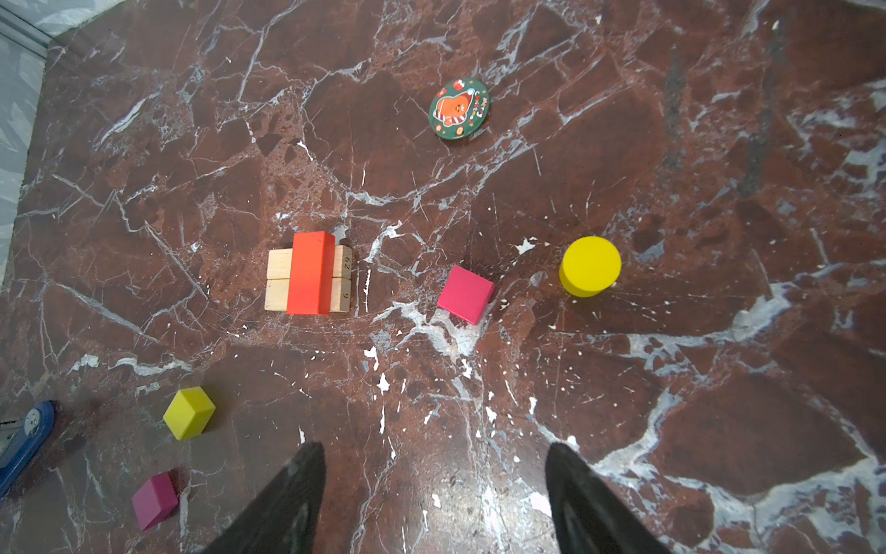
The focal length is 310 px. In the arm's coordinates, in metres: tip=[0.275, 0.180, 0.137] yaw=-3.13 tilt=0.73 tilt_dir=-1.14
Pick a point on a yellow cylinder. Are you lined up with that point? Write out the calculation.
Yellow cylinder: at (592, 260)
Spot straight below the gripper: (492, 393)
Offset right in the picture ≈ 0.065 m
Offset up in the picture ≈ 0.075 m
Picture right, in the arm's axes = (cos(yaw), sin(yaw)) = (cos(-3.13), sin(-3.13)) = (-1.000, -0.012)
Picture up, in the arm's axes = (-sin(yaw), cos(yaw)) = (0.012, -1.000)
Move = offset right × picture right + offset up × picture up = 0.065 × (-1.000, -0.012) + 0.075 × (0.012, -1.000) = (-0.064, -0.076) m
Goal = tip + move = (0.275, 0.180) + (-0.064, -0.076) = (0.211, 0.104) m
Length of the move = √((-0.064)² + (-0.076)²) = 0.099 m
Lined up (within 0.02 m)? 0.099 ≥ 0.02, so no
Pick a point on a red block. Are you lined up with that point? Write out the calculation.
Red block: at (312, 245)
Spot straight below the gripper: (492, 393)
Offset right in the picture ≈ -0.130 m
Offset up in the picture ≈ 0.103 m
Picture right, in the arm's axes = (cos(yaw), sin(yaw)) = (cos(-3.13), sin(-3.13)) = (-1.000, -0.012)
Picture up, in the arm's axes = (-sin(yaw), cos(yaw)) = (0.012, -1.000)
Move = offset right × picture right + offset up × picture up = -0.130 × (-1.000, -0.012) + 0.103 × (0.012, -1.000) = (0.131, -0.101) m
Goal = tip + move = (0.275, 0.180) + (0.131, -0.101) = (0.406, 0.079) m
Length of the move = √(0.131² + (-0.101)²) = 0.165 m
Lined up (within 0.02 m)? 0.165 ≥ 0.02, so no
